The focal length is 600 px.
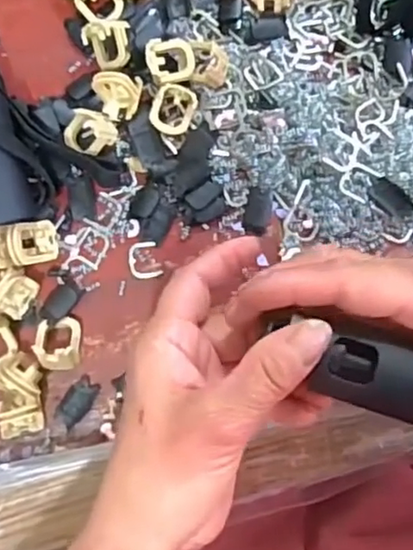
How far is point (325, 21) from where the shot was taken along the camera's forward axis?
1.037 ft

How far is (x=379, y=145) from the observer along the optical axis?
30.8 centimetres

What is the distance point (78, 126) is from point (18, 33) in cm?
6.9

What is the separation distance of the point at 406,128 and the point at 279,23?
0.089 metres

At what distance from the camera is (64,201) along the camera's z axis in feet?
1.041

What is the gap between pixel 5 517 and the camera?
0.974 feet

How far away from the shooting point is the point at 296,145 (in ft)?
1.007

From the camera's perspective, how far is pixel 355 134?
30.5 centimetres

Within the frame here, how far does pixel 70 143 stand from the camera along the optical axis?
313 millimetres

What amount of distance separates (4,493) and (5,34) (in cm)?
23.8

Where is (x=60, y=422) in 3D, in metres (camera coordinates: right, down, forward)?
(-0.073, 0.073, 0.312)

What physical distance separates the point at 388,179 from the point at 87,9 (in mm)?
185

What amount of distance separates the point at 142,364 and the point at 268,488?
111mm

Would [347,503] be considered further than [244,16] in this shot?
Yes

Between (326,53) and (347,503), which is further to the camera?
(347,503)

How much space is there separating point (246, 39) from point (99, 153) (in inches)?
3.97

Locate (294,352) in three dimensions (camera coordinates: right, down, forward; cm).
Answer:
(3.2, 2.7, 21.5)

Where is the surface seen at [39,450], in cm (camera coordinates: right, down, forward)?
(-8.3, 8.6, 31.1)

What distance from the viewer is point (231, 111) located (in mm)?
311

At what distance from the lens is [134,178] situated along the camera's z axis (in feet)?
1.046
